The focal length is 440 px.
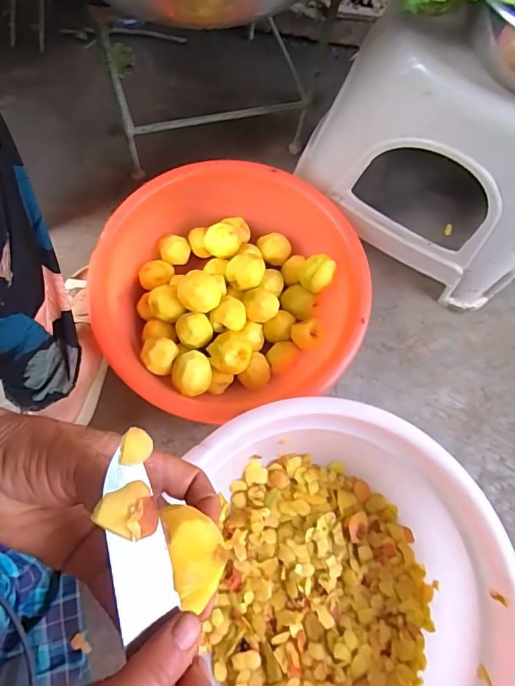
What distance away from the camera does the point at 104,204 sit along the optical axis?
0.684 meters

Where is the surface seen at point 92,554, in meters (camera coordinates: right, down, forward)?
(-0.091, 0.113, 0.250)

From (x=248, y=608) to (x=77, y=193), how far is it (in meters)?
0.635

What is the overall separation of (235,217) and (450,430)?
43.6cm

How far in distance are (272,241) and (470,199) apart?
0.383 meters

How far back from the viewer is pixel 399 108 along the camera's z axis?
47.1cm

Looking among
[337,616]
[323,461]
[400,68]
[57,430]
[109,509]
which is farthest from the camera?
[323,461]

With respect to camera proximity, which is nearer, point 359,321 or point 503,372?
point 359,321

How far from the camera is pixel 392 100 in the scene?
47.1cm

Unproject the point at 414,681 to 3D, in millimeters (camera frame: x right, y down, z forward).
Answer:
(165, 356, 533)

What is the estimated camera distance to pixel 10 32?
0.743m

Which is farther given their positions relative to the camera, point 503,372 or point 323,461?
point 503,372

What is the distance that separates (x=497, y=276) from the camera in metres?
0.642

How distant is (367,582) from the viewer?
0.571 metres

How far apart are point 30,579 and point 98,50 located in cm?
85.2

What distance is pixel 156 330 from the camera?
601mm

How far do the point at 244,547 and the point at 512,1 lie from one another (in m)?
0.615

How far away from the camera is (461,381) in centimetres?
67.3

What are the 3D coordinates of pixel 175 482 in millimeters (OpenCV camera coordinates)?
(-52, 85, 286)

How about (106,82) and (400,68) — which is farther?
(106,82)

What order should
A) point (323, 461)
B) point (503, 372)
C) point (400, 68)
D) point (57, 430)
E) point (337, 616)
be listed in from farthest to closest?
point (503, 372) > point (323, 461) > point (337, 616) > point (400, 68) > point (57, 430)

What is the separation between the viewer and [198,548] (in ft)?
0.744

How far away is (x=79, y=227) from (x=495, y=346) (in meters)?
0.668
